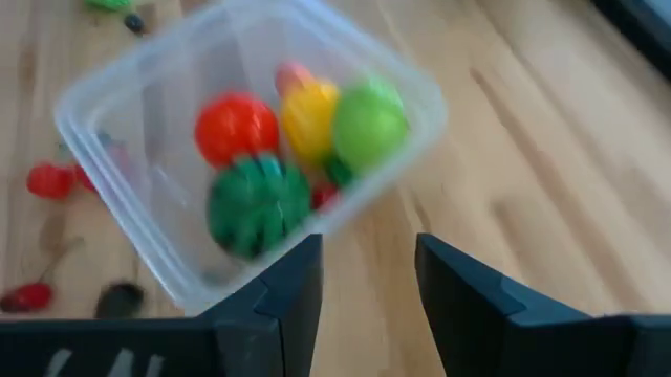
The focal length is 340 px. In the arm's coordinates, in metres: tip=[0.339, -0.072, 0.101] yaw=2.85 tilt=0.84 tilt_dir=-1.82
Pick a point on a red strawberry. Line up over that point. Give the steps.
Red strawberry: at (49, 181)
Where the gripper would land: (366, 304)
Offset right in the picture: about -0.212 m
Offset up in the picture: about 0.076 m
Picture right, in the arm's axes = (cos(yaw), sin(yaw)) = (cos(2.85), sin(2.85)) = (-0.958, 0.287)
Picture up, in the arm's axes = (-sin(yaw), cos(yaw)) = (-0.287, -0.958)
Move = offset right * picture right + offset up * picture up = -0.212 * (-0.958, 0.287) + 0.076 * (-0.287, -0.958) = (0.181, -0.134) m
Goal = tip + move = (0.339, -0.072) + (0.181, -0.134) = (0.520, -0.206) m
Length of the move = sqrt(0.181^2 + (-0.134)^2) = 0.225 m
Lined up before moving (within 0.02 m)? 0.225 >= 0.02, so no
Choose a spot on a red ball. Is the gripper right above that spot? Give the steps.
Red ball: at (236, 125)
Where the gripper would land: (366, 304)
Offset right in the picture: about -0.080 m
Offset up in the picture: about 0.102 m
Picture right, in the arm's axes = (cos(yaw), sin(yaw)) = (cos(2.85), sin(2.85)) = (-0.958, 0.287)
Picture up, in the arm's axes = (-sin(yaw), cos(yaw)) = (-0.287, -0.958)
Move = offset right * picture right + offset up * picture up = -0.080 * (-0.958, 0.287) + 0.102 * (-0.287, -0.958) = (0.047, -0.121) m
Goal = tip + move = (0.339, -0.072) + (0.047, -0.121) = (0.386, -0.193) m
Length of the move = sqrt(0.047^2 + (-0.121)^2) = 0.130 m
Lined up (within 0.02 m)? 0.130 >= 0.02, so no
